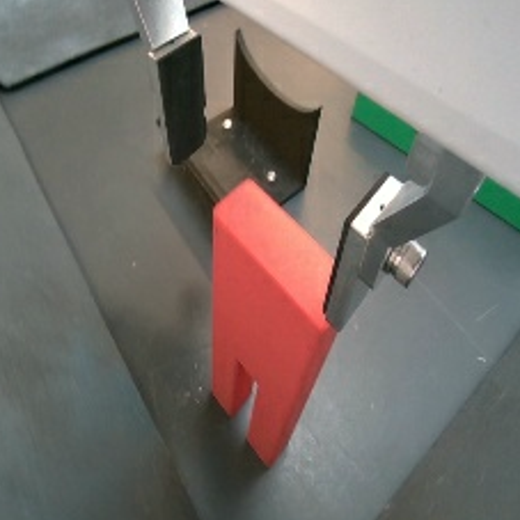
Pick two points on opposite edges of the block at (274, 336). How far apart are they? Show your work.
True size ≈ 14.4 cm
Endpoints: (274, 202), (274, 461)
Apparent size = 461 − 202 = 259 px
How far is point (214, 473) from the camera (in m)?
0.256
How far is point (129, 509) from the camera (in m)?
0.205
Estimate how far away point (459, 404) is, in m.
0.285
